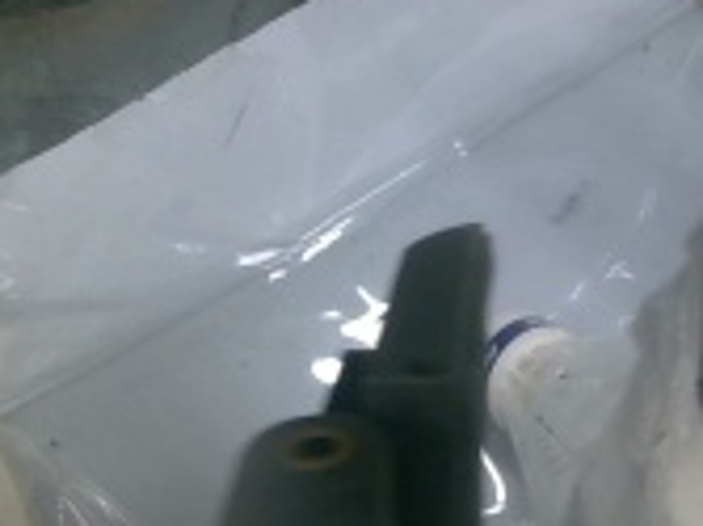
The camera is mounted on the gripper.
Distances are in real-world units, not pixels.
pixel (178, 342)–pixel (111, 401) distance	0.02 m
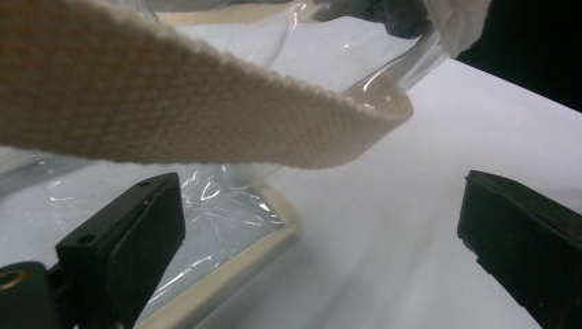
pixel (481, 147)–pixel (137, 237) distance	0.34 m
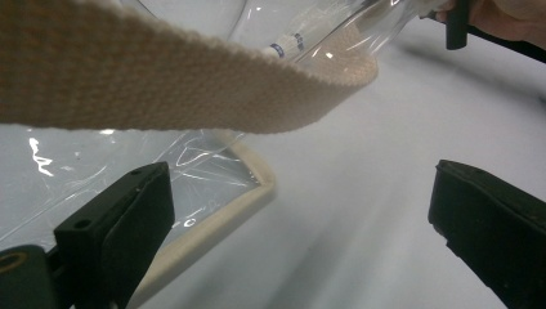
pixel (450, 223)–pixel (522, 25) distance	0.36 m
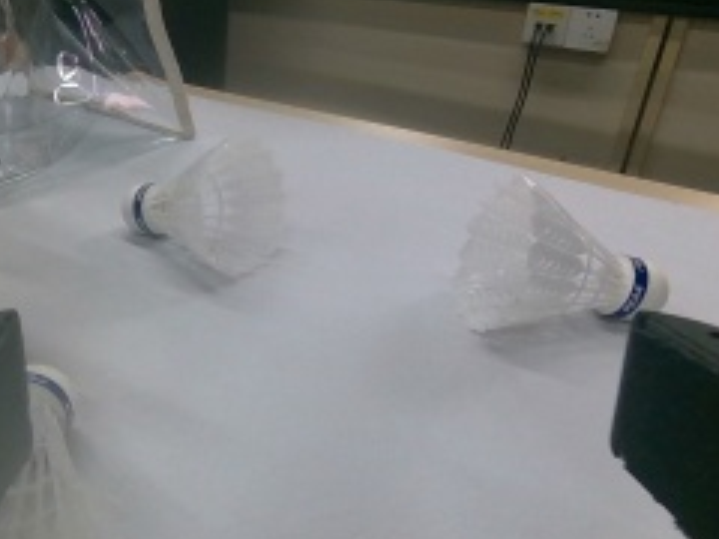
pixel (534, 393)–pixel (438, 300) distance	0.07 m
